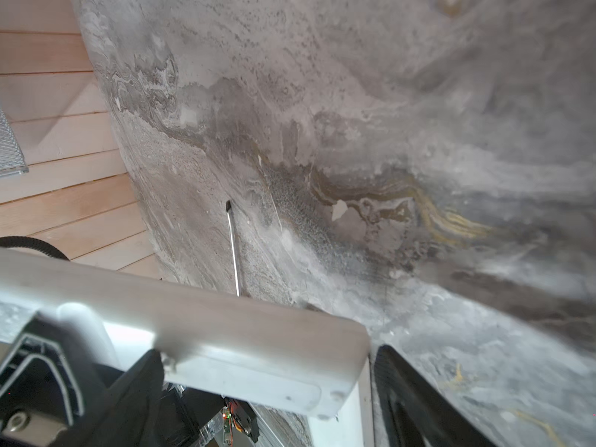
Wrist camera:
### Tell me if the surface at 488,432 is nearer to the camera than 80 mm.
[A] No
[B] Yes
[A] No

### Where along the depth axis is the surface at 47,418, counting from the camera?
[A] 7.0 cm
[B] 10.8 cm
[B] 10.8 cm

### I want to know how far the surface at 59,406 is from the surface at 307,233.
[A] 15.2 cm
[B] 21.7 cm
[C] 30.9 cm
[A] 15.2 cm

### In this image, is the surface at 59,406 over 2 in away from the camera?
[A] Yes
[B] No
[A] Yes

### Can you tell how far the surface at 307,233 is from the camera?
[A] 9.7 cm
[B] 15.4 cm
[B] 15.4 cm

